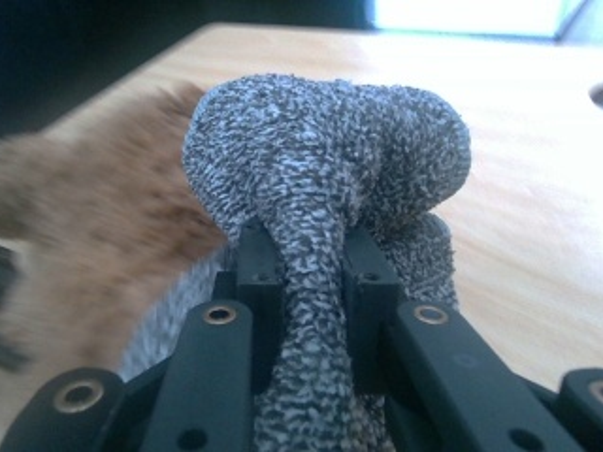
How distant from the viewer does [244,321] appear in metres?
0.068

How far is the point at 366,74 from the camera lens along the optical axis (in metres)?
0.447

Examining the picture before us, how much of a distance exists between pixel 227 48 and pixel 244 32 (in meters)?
0.050

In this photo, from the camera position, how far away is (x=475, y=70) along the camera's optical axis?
41.4 centimetres

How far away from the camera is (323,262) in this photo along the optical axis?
3.30 inches

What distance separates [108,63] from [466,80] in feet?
3.559

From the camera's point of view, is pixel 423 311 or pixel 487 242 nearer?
pixel 423 311

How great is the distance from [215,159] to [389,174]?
48 mm

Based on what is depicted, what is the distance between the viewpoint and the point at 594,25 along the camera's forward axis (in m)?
1.652

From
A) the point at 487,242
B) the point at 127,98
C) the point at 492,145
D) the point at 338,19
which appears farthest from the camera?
the point at 338,19

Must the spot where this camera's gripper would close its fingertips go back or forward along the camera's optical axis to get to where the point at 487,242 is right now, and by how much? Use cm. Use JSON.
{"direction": "forward", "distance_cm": 15.5}

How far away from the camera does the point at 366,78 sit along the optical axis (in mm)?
443

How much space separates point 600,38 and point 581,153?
1668 millimetres

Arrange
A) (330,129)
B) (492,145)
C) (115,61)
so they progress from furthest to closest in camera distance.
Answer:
(115,61) > (492,145) > (330,129)

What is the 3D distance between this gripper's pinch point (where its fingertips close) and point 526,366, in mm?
161

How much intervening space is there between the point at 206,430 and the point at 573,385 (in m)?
0.051

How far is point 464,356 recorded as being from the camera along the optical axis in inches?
2.47

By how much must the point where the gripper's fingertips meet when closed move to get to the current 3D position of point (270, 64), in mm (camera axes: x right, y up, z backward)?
(-38, 209, -398)

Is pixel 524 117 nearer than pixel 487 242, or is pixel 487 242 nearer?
pixel 487 242

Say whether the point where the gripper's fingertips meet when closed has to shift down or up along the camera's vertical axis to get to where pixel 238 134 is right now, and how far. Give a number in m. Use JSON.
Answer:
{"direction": "up", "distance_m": 0.028}

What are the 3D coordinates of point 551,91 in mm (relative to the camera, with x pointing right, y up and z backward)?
(213, 116, -370)

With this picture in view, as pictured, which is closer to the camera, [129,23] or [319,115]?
[319,115]

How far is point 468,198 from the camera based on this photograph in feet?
0.969

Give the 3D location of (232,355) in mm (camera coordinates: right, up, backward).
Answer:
(-10, -19, -60)

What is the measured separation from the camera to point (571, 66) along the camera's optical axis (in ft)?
1.283

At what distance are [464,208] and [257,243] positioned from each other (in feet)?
0.772

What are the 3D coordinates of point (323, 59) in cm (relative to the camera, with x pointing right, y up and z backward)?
(2.5, 20.0, -49.4)
